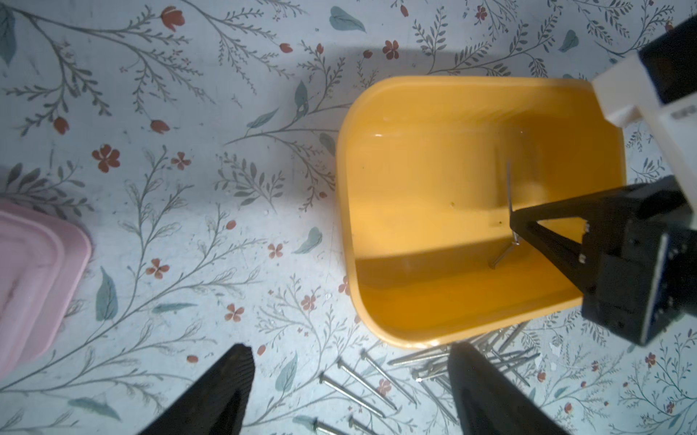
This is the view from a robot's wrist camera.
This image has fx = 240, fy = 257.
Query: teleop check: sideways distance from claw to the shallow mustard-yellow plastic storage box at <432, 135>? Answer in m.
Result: 0.078 m to the right or so.
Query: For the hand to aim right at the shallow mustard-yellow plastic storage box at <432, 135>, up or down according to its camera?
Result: It has to go up to point at the shallow mustard-yellow plastic storage box at <432, 135>.
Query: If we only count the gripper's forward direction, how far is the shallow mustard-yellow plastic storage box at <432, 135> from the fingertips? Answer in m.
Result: 0.171 m in the pointing direction.
